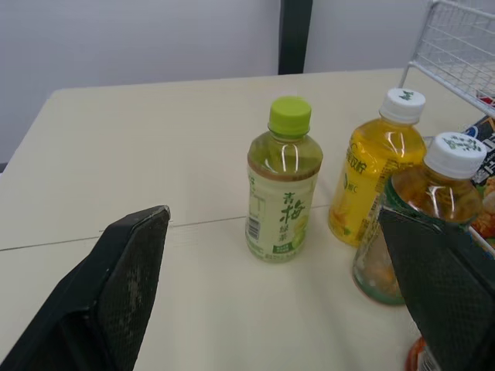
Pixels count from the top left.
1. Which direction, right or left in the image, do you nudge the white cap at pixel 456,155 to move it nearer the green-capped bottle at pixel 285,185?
left
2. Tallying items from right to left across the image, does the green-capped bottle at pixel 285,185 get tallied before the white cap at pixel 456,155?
no
